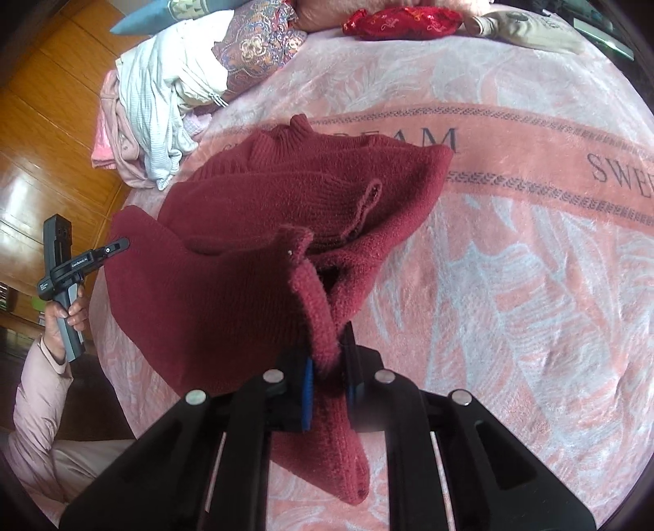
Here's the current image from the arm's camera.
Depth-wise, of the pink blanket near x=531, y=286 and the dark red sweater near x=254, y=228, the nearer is the pink blanket.
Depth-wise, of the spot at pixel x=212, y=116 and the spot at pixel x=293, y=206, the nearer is the spot at pixel x=293, y=206.
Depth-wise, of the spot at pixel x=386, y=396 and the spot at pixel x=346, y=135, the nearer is the spot at pixel x=386, y=396.
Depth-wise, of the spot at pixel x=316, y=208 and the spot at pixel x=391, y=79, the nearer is the spot at pixel x=316, y=208.
